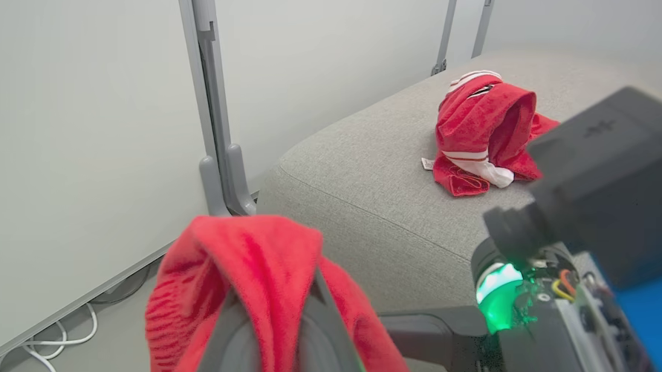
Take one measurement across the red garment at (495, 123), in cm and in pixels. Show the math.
Physical size ≈ 12.6 cm
Opposite edges: (474, 194), (508, 84)
Size in the image = √((508 - 474)² + (194 - 84)²) = 115 px
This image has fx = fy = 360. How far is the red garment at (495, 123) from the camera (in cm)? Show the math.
Distance = focal length × physical size / size in the image = 360 × 12.6 / 115 = 39.4 cm
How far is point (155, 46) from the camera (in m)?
0.629
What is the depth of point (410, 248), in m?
0.428
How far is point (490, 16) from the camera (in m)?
1.294
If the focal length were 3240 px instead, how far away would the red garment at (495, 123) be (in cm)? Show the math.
Distance = focal length × physical size / size in the image = 3240 × 12.6 / 115 = 355.0 cm
